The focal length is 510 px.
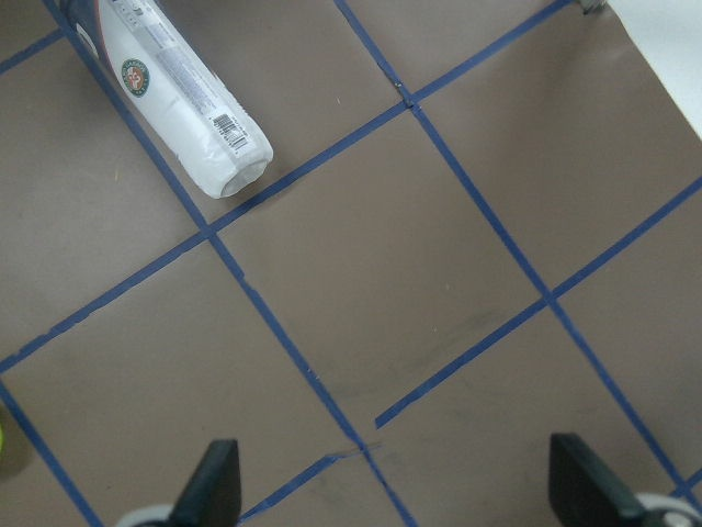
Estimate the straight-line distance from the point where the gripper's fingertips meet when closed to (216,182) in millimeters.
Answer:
328

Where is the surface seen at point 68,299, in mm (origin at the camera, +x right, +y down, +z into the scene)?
(-266, 32, 477)

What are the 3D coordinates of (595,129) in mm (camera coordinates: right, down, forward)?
(250, -140, 524)

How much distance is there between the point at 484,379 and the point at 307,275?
0.661 ft

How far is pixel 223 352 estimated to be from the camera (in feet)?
1.591

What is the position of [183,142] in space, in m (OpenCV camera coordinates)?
(-0.141, -0.103, 0.428)

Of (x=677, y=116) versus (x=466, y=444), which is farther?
(x=677, y=116)

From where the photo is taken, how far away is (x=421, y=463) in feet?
1.618

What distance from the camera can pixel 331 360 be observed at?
0.492 m

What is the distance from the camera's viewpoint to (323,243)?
49.8 centimetres

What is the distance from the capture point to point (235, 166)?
0.427 meters

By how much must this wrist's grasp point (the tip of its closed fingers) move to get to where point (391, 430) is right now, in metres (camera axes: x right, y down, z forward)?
(0.025, 0.102, 0.332)

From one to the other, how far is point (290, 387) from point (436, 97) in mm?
321

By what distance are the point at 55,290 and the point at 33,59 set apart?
22.3cm

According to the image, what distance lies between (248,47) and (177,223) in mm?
187

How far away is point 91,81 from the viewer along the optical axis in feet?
1.608

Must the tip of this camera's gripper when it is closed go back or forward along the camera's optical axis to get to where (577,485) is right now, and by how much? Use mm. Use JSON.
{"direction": "back", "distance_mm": 33}

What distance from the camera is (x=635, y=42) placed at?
1.743ft

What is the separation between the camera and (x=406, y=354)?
0.498 m

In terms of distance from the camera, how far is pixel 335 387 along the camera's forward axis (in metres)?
0.491

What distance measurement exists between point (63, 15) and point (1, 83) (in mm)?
88

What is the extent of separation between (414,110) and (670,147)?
10.71 inches

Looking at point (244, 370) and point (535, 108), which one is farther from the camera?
point (535, 108)

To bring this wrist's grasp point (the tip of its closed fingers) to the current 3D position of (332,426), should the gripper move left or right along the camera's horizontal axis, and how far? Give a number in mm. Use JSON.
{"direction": "left", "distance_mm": 31}
